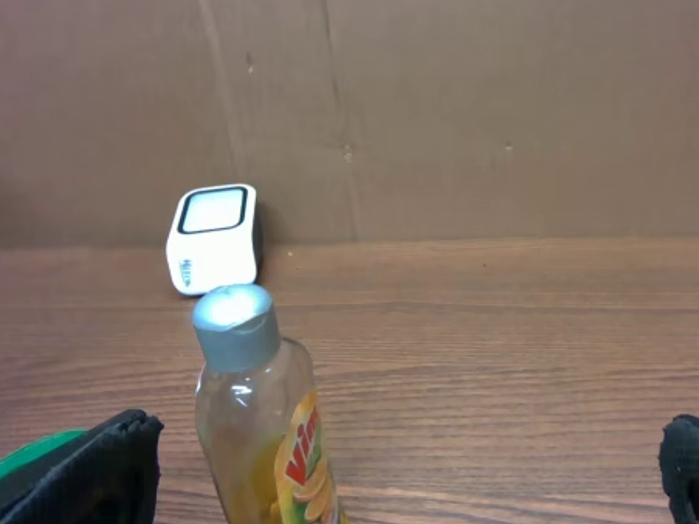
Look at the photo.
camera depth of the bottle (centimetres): 20
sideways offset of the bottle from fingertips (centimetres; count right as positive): -7
